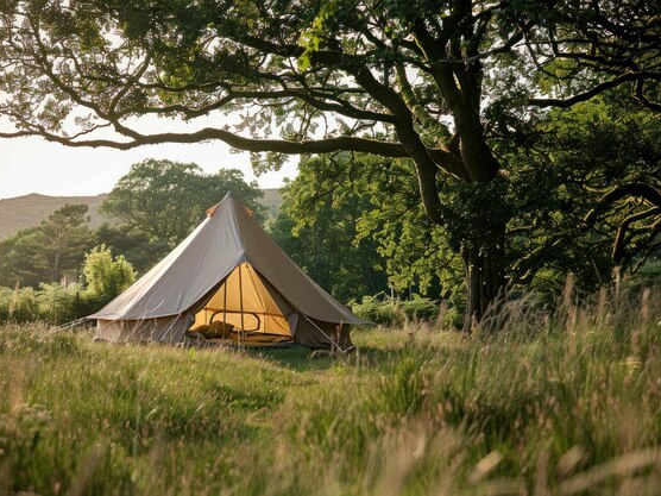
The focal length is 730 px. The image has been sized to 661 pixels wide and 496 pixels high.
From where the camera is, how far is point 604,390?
3.40m

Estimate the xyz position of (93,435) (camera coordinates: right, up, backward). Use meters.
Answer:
(-1.08, -0.85, -3.31)

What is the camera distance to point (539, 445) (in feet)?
9.44

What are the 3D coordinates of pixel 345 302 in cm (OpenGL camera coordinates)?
(78, -288, -3837)

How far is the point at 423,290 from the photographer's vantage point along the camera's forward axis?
63.1 ft

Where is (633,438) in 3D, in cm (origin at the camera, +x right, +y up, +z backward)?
(114, -72, -275)

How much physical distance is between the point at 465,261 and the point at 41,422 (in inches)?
419

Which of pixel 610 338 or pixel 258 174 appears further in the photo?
pixel 258 174

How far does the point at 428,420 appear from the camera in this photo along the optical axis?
2.95 meters

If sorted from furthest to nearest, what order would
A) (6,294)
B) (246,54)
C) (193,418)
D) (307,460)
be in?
(6,294) → (246,54) → (193,418) → (307,460)

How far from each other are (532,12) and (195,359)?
5.17 m

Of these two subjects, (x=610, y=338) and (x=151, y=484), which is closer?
(x=151, y=484)

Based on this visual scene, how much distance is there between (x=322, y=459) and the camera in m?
2.73

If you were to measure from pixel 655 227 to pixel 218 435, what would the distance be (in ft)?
38.4

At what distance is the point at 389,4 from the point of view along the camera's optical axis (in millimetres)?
7566

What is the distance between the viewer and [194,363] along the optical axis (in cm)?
767

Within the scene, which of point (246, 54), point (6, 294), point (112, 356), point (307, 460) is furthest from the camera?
point (6, 294)

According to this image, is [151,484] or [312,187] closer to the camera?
[151,484]

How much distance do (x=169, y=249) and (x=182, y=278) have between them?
36844 mm

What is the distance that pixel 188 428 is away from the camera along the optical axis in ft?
14.1

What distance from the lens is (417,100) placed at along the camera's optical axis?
554 inches

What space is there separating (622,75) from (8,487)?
10279 millimetres

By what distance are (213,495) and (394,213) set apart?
1406 centimetres
